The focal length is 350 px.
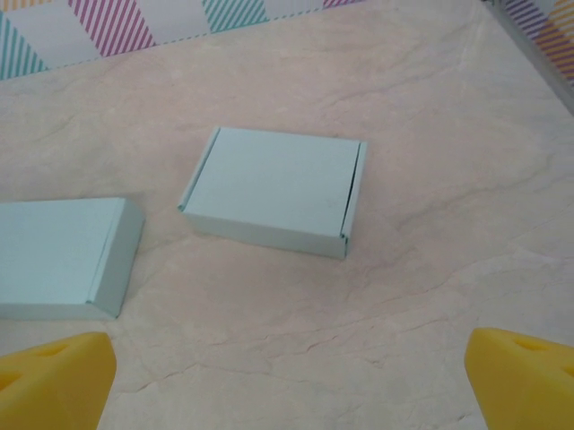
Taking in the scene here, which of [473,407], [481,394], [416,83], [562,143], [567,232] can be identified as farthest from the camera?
[416,83]

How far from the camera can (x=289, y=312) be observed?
297 millimetres

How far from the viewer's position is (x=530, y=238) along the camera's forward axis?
30.1cm

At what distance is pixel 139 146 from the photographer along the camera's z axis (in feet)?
1.379

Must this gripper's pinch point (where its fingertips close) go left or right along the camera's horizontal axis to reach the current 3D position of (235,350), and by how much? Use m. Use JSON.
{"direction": "left", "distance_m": 0.040}

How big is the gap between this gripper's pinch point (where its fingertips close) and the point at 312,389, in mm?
199

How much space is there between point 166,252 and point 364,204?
0.198 metres

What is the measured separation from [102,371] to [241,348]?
8.29 inches

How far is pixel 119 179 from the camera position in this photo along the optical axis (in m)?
0.399

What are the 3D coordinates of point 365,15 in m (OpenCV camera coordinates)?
(0.116, -0.282, 0.492)

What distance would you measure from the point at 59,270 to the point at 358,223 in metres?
0.266

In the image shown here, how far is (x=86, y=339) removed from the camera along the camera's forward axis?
0.276ft

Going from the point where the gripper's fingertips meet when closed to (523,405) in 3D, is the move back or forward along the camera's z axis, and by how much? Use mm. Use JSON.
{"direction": "back", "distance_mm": 20}

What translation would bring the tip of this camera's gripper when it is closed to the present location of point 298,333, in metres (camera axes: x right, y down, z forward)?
(0.011, 0.061, 0.194)

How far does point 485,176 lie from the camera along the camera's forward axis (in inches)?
13.27

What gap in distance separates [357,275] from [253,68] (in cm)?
31.2

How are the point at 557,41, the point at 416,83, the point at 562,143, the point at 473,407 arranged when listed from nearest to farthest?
1. the point at 473,407
2. the point at 562,143
3. the point at 416,83
4. the point at 557,41

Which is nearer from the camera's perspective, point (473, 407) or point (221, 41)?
point (473, 407)

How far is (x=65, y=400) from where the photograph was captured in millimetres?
75

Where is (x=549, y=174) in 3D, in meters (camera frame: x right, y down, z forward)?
(0.251, -0.040, 0.329)

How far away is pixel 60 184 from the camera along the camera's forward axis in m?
0.407

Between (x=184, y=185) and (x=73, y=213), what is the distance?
10.9 centimetres

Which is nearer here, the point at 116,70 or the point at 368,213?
the point at 368,213

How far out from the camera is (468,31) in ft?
1.459

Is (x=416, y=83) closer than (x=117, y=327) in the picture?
No

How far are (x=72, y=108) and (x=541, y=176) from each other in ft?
1.837

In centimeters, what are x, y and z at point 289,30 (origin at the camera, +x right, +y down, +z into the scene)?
(0.9, -26.4, 49.7)
